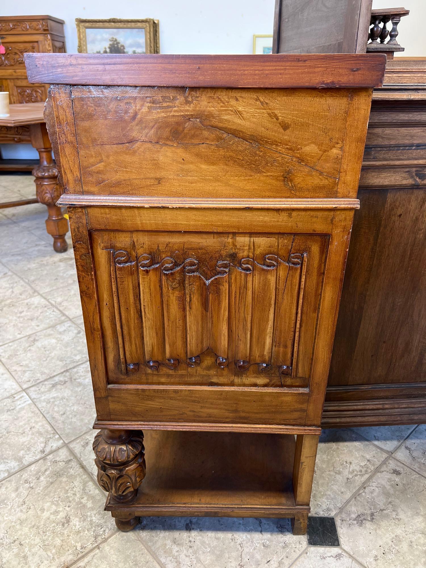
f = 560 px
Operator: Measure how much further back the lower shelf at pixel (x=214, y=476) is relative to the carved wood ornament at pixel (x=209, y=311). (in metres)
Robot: The gap is 0.27 m.
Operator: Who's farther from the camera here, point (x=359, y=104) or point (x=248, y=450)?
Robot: That's point (x=248, y=450).
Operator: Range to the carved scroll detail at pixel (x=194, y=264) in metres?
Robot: Maybe 0.96 m.
